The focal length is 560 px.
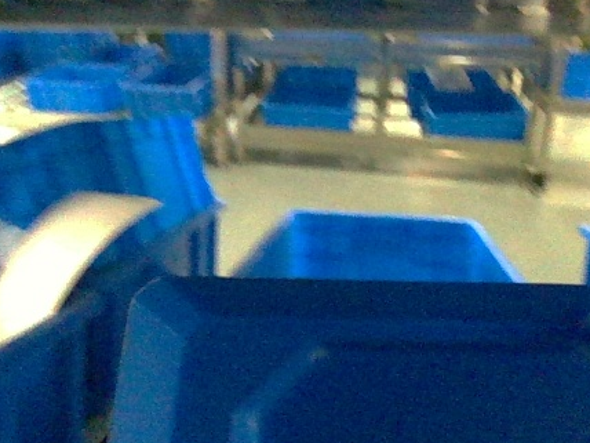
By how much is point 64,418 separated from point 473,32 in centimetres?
67.8

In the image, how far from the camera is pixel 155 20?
32.10 inches

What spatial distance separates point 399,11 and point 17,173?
1.719 feet

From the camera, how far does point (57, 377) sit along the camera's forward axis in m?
0.482

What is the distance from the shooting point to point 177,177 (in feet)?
2.652

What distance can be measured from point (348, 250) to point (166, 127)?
1.193 feet

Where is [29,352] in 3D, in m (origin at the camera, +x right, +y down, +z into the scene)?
(-0.205, 0.102, 0.425)

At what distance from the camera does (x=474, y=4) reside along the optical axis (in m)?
0.759

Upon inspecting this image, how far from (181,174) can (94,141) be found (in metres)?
0.220

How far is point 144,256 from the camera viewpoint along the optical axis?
0.638m

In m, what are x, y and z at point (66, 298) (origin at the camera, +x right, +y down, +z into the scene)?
(-0.206, 0.070, 0.498)

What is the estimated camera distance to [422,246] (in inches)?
36.49

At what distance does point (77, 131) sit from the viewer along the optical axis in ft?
1.932

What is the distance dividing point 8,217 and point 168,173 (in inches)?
9.60

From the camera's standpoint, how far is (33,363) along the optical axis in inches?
17.35

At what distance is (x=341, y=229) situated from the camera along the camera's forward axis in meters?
0.951

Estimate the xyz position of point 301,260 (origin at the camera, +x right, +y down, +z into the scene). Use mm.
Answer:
(10, 68, 967)

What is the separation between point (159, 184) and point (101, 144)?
0.135 metres
